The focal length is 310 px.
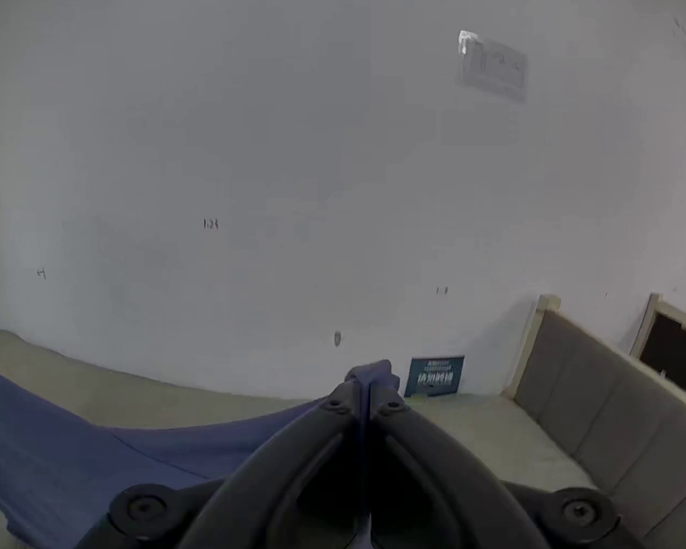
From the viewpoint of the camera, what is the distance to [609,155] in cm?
72.4

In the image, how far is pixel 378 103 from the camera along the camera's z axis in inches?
25.41

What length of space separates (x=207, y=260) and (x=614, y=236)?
131.4 cm

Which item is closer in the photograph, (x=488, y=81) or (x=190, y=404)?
(x=488, y=81)

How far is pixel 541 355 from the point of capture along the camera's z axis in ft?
2.447

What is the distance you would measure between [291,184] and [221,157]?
0.589 feet

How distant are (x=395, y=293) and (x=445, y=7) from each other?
2.576ft

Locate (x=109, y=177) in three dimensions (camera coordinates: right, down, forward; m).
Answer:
(-0.612, -0.234, 0.632)

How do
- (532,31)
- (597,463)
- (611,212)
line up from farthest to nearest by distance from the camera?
(611,212)
(532,31)
(597,463)

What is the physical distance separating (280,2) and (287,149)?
38.6cm

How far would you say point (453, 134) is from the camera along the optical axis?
2.229ft

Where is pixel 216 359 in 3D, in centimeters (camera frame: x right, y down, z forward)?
(-35.0, 23.8, 79.5)

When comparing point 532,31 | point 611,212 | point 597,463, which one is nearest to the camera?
point 597,463

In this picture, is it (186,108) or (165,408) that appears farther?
(165,408)

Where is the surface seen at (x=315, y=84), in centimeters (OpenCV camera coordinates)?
(-7.2, -43.3, 62.0)

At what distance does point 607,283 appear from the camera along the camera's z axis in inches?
34.30

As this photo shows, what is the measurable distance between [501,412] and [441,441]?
0.896 m

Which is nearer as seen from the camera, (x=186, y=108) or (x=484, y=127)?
(x=186, y=108)

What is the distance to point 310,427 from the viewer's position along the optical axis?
0.273ft

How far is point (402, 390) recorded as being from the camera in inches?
34.72

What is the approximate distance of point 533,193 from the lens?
74.2cm

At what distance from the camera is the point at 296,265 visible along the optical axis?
744 mm

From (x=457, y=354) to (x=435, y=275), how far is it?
0.272 metres
